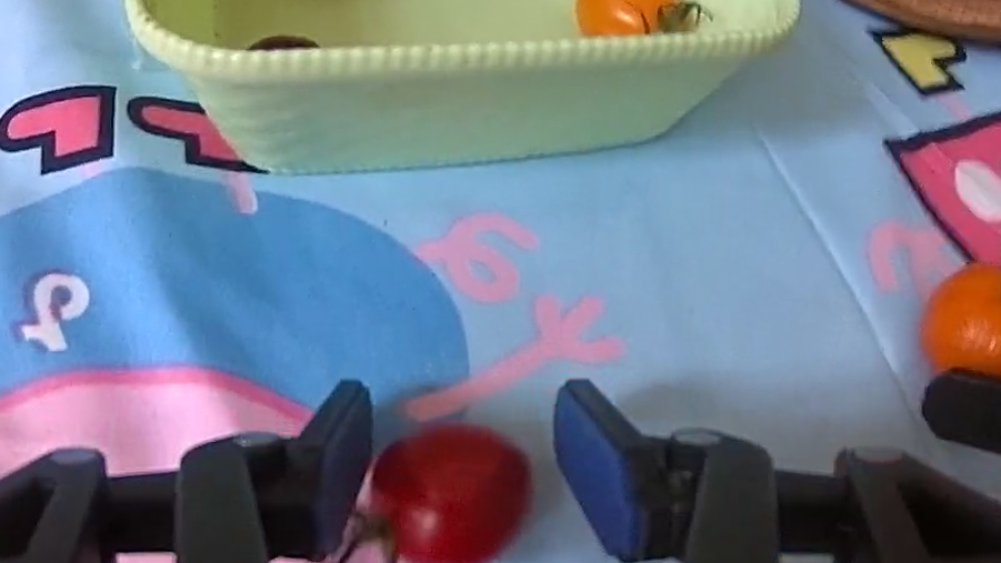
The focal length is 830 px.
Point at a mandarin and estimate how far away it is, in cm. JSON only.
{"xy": [987, 320], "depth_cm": 18.1}
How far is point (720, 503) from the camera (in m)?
0.083
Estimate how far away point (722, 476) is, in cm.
9.0
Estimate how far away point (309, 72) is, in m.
0.164
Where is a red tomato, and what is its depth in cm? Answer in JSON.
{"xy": [451, 495], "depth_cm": 14.1}
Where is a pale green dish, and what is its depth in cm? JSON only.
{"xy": [490, 101], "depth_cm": 19.3}
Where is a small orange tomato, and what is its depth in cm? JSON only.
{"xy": [626, 1], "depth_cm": 24.0}
